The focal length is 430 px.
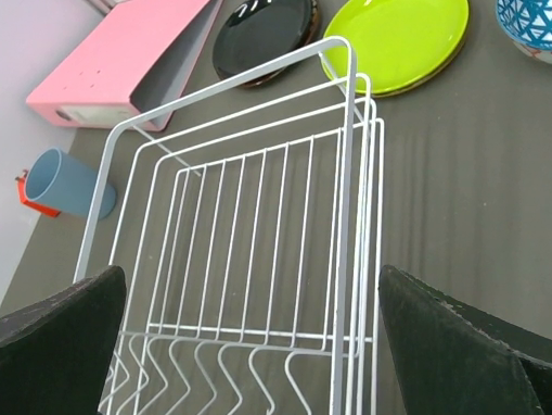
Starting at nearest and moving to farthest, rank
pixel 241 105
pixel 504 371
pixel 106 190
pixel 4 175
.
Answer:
pixel 504 371 → pixel 241 105 → pixel 106 190 → pixel 4 175

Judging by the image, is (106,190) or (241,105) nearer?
(241,105)

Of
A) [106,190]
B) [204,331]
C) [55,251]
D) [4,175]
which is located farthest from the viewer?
[4,175]

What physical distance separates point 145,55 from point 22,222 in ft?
1.378

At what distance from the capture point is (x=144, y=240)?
21.74 inches

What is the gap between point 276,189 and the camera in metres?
0.473

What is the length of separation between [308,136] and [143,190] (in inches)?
10.12

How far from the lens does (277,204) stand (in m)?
0.464

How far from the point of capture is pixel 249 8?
0.595m

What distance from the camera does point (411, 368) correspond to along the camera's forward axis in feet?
0.390

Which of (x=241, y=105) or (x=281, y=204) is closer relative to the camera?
(x=281, y=204)

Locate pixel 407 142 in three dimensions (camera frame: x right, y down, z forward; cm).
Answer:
(12.5, -6.2, 41.1)

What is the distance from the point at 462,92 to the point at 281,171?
0.196 metres

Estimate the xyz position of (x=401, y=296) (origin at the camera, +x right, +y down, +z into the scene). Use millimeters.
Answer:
(38, 26, 128)

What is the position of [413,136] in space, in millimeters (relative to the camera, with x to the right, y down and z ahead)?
(131, -68, 410)

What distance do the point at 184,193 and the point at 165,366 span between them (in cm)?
21.1

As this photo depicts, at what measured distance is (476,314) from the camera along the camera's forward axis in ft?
0.332

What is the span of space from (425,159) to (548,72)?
121 mm

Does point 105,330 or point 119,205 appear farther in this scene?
point 119,205

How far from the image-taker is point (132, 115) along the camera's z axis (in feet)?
1.967

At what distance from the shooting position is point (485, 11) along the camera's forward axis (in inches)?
16.70

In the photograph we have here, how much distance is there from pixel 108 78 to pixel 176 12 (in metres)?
0.154

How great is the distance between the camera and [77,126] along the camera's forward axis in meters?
0.736
